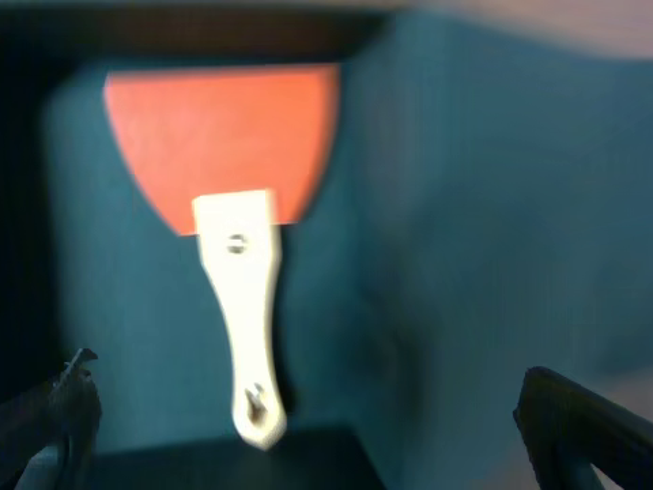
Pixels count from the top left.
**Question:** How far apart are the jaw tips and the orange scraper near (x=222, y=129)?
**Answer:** The straight-line distance between the gripper tips and the orange scraper near (x=222, y=129) is 135 mm.

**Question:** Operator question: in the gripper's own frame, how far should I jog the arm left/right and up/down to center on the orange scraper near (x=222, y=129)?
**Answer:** To line the gripper up with the orange scraper near (x=222, y=129) in its own frame, it should move 37 mm to the left and 36 mm up.

